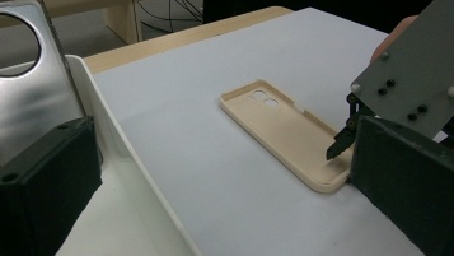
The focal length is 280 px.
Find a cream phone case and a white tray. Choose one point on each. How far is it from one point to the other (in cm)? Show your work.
Cream phone case: at (280, 129), depth ≈ 32.5 cm
White tray: at (118, 139), depth ≈ 18.0 cm
Gap across the image ≈ 14.6 cm
Depth gap = 32.5 - 18.0 = 14.5 cm
Total distance = √(gap across the image² + depth gap²) = √(14.6² + 14.5²) = 20.6 cm
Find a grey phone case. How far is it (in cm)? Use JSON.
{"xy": [10, 93], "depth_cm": 22.8}
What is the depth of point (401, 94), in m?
0.182
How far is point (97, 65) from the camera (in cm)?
47.3
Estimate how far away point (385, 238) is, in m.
0.224
